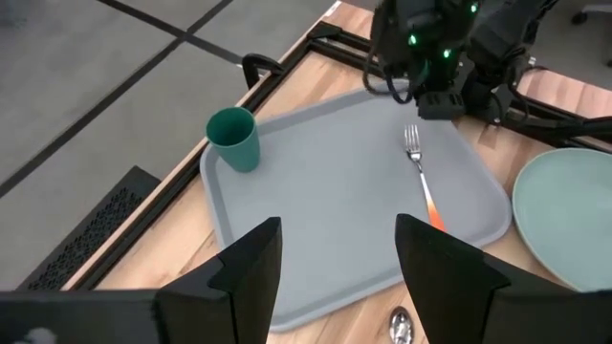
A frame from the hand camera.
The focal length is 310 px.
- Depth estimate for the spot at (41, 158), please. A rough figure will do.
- It's roughly 136 centimetres from the lens.
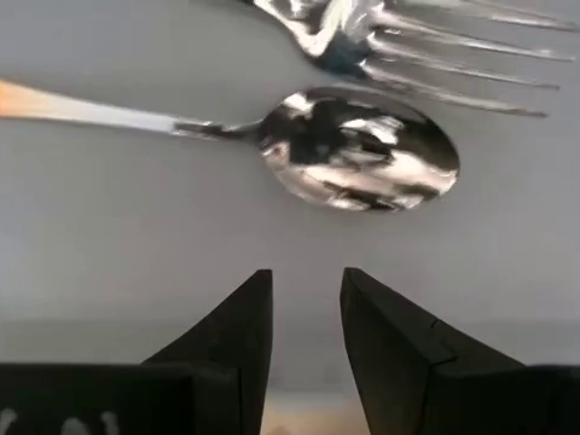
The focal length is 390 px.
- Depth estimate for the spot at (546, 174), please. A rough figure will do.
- It's roughly 12 centimetres from the lens.
